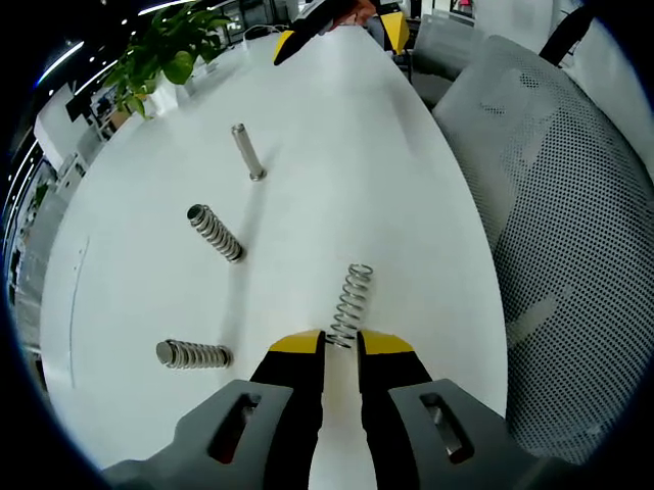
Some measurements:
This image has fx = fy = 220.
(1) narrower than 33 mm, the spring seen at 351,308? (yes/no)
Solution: yes
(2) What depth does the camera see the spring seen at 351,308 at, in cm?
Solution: That's 13.1 cm.
